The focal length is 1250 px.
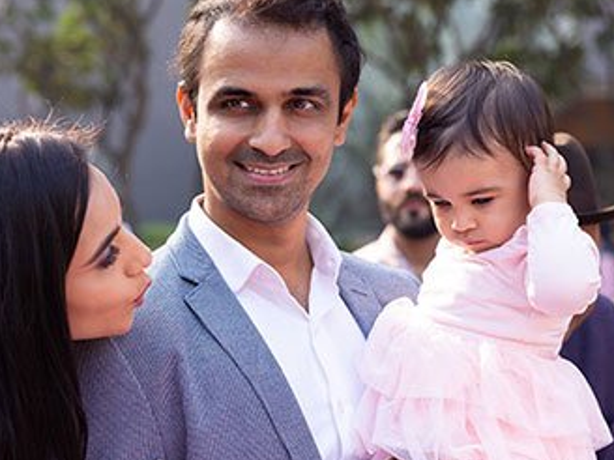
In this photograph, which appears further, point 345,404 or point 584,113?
point 584,113

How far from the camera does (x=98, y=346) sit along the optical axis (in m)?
1.98

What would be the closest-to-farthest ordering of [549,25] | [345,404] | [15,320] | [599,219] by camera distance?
[15,320]
[345,404]
[599,219]
[549,25]

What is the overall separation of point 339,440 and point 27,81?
15051 millimetres

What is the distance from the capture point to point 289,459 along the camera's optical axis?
2.04m

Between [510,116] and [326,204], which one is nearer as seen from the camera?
[510,116]

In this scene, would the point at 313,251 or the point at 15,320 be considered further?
the point at 313,251

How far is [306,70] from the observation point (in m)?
2.26

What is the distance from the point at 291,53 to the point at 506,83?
0.42m

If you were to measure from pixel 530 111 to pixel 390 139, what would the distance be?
201 cm

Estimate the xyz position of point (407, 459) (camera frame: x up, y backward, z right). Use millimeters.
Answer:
(-396, -2158, 173)

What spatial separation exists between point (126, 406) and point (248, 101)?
62 cm

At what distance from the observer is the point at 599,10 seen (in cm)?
1505

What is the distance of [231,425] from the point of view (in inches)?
79.4

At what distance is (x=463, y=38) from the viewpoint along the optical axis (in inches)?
730

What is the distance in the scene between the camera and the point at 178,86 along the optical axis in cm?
242

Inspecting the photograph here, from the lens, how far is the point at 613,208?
9.56 ft

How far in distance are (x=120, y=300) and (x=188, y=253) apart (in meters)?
0.33

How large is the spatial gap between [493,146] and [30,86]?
14948 mm

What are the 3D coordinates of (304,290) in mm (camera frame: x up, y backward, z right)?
(-118, -2419, -6)

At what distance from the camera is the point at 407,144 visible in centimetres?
240

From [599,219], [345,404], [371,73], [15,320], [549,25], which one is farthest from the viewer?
[371,73]

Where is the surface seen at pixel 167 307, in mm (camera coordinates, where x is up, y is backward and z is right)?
(-132, -2112, -237)
